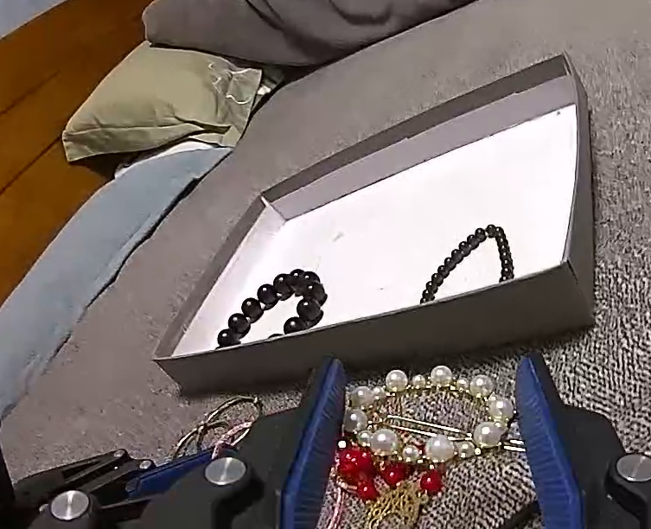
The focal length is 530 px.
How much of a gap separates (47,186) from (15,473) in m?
0.808

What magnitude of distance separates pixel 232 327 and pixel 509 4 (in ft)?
1.821

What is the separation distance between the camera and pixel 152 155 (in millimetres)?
1064

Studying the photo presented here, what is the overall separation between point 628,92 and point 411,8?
61.9 cm

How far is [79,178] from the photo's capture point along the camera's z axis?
115.0cm

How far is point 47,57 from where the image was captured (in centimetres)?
114.8

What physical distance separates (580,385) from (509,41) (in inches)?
18.01

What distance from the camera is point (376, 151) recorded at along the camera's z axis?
390 mm

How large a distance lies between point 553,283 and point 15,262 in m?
1.128

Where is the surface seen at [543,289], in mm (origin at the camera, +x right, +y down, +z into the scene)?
(76, 9, 176)

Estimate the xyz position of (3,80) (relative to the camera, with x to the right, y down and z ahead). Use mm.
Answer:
(-801, -417, 1059)

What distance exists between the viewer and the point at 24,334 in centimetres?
70.2

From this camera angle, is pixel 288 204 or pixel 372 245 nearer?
pixel 372 245

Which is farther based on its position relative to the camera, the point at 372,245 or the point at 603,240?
the point at 372,245

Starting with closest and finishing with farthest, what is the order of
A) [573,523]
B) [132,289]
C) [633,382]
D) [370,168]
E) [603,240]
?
[573,523] → [633,382] → [603,240] → [370,168] → [132,289]

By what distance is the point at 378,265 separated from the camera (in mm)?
319

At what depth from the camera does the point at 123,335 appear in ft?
1.757

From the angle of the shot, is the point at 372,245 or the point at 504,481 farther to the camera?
the point at 372,245

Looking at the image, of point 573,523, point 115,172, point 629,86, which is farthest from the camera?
point 115,172

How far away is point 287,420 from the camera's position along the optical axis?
0.097m

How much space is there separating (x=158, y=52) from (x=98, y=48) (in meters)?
0.305

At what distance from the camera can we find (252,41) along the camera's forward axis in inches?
40.42

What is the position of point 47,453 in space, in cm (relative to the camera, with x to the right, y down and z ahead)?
(-27.2, 17.7, 43.6)
